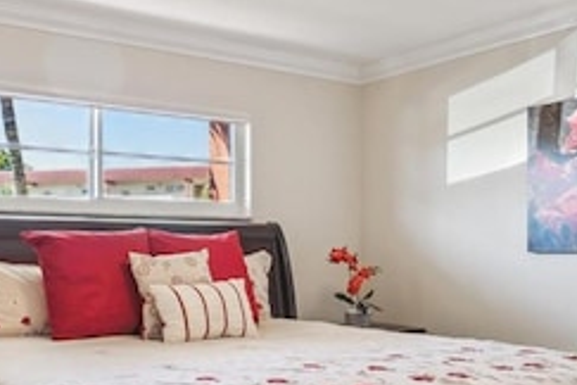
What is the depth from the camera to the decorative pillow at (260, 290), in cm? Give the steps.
Edge pixels: (253, 251), (268, 319)
True size across the view ≈ 35.2 cm
Size in the image = sqrt((268 - 253)^2 + (319 - 251)^2) = 70 px
Focal length ≈ 730 px
Depth = focal length * true size / size in the image = 730 * 35.2 / 70 = 367.1 cm
